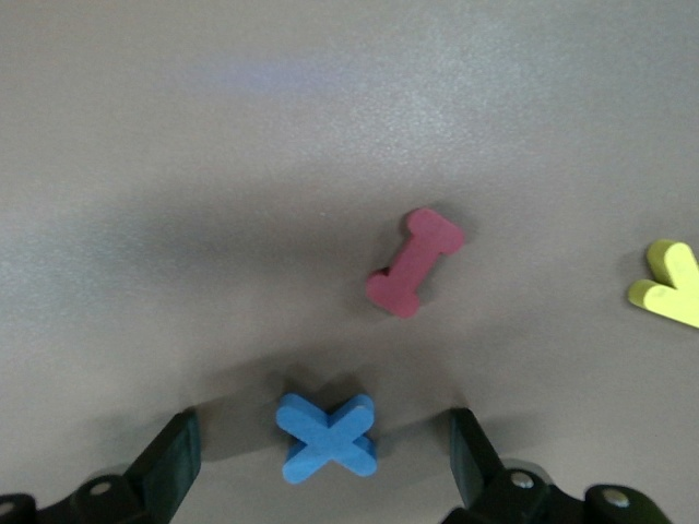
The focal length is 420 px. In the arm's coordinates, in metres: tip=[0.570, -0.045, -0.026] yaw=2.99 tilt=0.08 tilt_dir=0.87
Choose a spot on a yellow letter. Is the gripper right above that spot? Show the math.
Yellow letter: pixel (668, 286)
Where the gripper would land: (324, 417)
Gap right in the picture ≈ 0.108 m
Gap up in the picture ≈ 0.057 m
Picture right, in the arm's axes = (cos(yaw), sin(yaw)) = (cos(2.99), sin(2.99)) = (-0.989, 0.151)
Picture up, in the arm's axes = (-sin(yaw), cos(yaw)) = (-0.151, -0.989)
Move = gap right * picture right + gap up * picture up = 0.108 * (-0.989, 0.151) + 0.057 * (-0.151, -0.989) = (-0.115, -0.040) m
Goal = tip + move = (0.570, -0.045) + (-0.115, -0.040) = (0.455, -0.085) m
Length of the move = sqrt((-0.115)^2 + (-0.040)^2) = 0.122 m
Lined up (within 0.02 m)? 0.122 >= 0.02, so no
